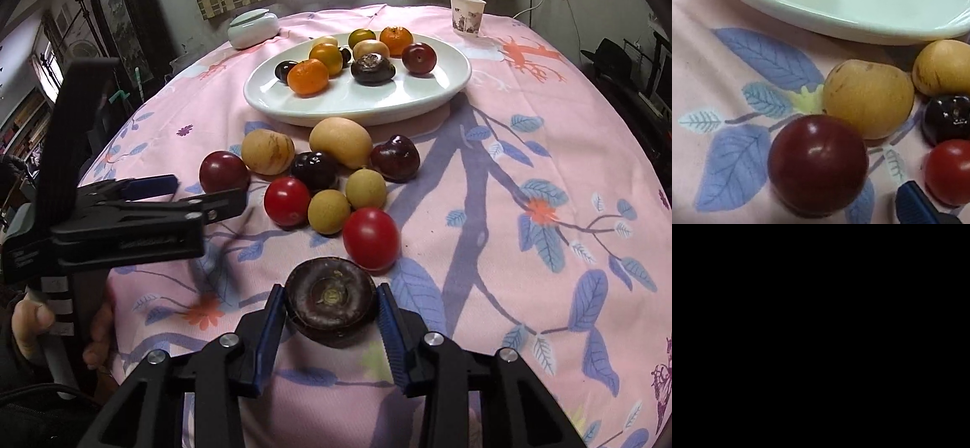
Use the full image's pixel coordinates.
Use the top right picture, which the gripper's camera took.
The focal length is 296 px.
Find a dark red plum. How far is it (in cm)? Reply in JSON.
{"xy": [817, 165], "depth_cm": 9.8}
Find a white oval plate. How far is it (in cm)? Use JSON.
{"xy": [898, 6], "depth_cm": 19.7}
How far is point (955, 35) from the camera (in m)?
0.144
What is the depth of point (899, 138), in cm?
14.0
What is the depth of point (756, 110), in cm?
14.2
